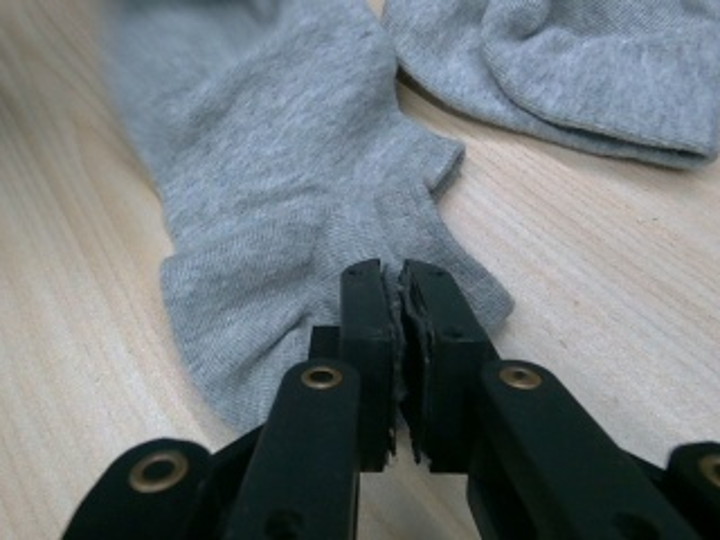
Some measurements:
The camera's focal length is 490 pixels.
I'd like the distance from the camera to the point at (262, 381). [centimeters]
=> 9.8
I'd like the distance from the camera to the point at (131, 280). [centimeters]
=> 13.2
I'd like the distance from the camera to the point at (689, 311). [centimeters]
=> 11.2
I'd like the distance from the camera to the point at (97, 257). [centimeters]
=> 13.7
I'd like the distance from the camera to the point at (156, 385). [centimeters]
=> 11.8
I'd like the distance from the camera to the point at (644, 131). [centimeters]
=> 12.0
